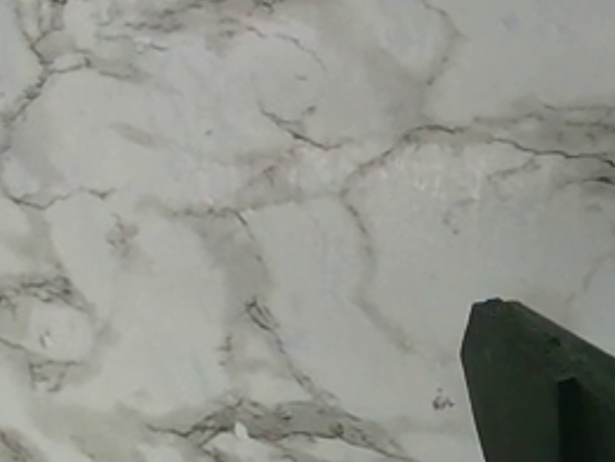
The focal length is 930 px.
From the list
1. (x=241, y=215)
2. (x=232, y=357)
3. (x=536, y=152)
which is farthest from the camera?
(x=232, y=357)

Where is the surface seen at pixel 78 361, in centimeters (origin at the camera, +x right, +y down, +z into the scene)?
(-9.4, 5.4, 37.8)

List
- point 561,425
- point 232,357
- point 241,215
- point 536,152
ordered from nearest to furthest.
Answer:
point 561,425
point 536,152
point 241,215
point 232,357

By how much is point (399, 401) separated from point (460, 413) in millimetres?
21

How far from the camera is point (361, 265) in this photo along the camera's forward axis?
0.304 meters

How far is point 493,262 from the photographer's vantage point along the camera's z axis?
0.284 m

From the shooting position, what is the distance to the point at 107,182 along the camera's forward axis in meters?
0.340

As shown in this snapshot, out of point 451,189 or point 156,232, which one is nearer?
point 451,189

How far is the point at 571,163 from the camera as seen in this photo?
0.264 meters

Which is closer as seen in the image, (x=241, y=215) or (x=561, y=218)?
(x=561, y=218)

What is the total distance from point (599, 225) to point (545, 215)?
0.59 inches

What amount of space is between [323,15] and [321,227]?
6.9 cm

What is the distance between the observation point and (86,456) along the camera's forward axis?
1.293ft

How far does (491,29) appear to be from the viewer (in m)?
0.261

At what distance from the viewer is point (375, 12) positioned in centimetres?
27.4

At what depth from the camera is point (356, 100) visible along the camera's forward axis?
0.286 m

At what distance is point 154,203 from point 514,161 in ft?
0.431

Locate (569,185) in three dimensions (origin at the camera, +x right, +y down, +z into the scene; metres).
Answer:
(0.073, -0.013, 0.266)

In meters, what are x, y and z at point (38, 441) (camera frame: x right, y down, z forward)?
(-0.119, 0.094, 0.406)

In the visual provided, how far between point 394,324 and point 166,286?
0.295ft

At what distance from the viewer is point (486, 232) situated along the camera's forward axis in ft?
0.924

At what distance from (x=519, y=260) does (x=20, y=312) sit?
0.697 feet
